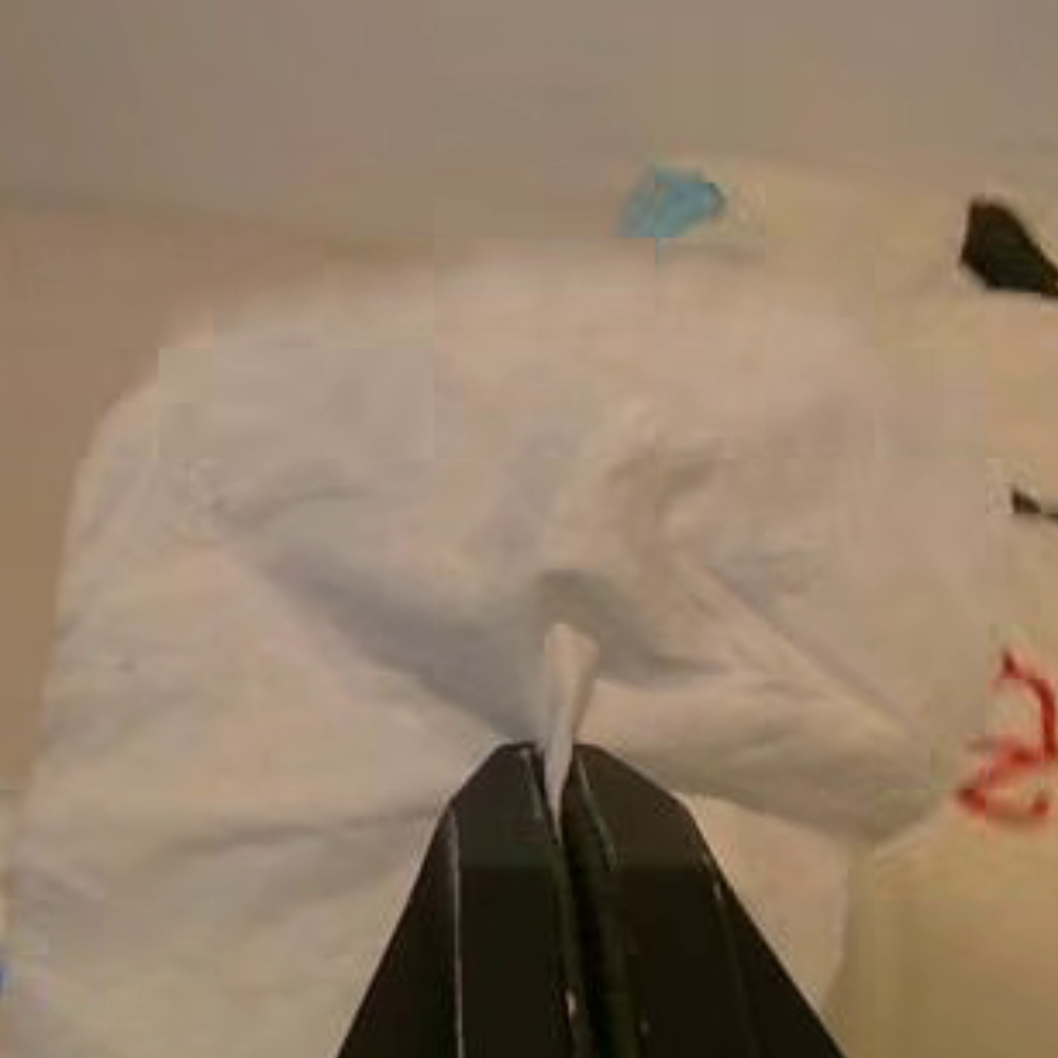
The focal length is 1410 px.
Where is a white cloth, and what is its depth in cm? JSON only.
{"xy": [401, 529], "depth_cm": 13.4}
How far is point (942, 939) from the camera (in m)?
0.332
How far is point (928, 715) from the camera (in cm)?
14.0
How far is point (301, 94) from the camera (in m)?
0.872
